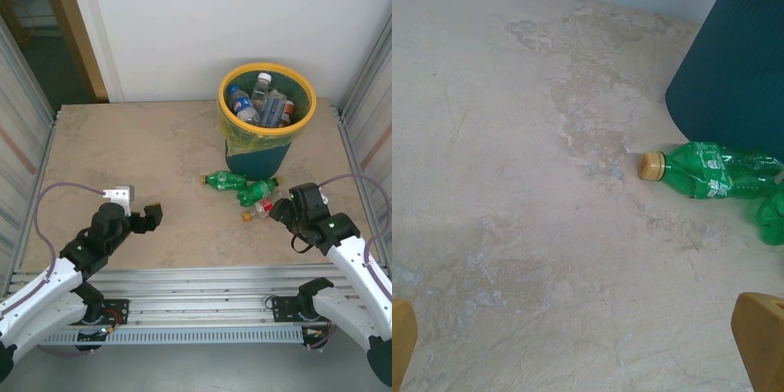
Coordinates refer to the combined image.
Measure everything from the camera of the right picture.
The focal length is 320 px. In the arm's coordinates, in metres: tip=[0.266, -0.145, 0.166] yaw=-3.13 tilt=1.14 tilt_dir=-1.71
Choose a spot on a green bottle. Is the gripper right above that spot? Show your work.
Green bottle: at (714, 170)
Where the gripper would land: (499, 379)
Gap right in the picture ≈ 0.196 m
Gap up in the picture ≈ 0.198 m
Picture right, in the arm's axes = (cos(yaw), sin(yaw)) = (cos(-3.13), sin(-3.13)) = (-1.000, -0.012)
Picture up, in the arm's axes = (-sin(yaw), cos(yaw)) = (0.012, -1.000)
Move = gap right × picture right + gap up × picture up = 0.196 × (-1.000, -0.012) + 0.198 × (0.012, -1.000) = (-0.194, -0.200) m
Target = tip + move = (0.266, -0.145) + (-0.194, -0.200) = (0.072, -0.345) m
Length of the move = √((-0.194)² + (-0.200)²) = 0.279 m
Lined up (within 0.02 m)? 0.279 ≥ 0.02, so no
